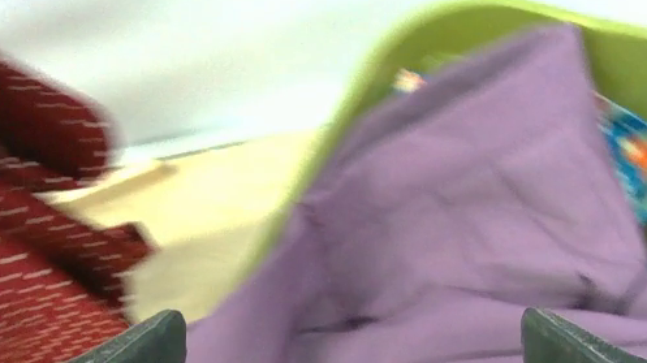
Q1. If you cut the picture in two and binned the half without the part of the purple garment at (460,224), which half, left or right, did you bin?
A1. left

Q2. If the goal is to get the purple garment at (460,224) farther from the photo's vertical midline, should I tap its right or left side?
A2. left

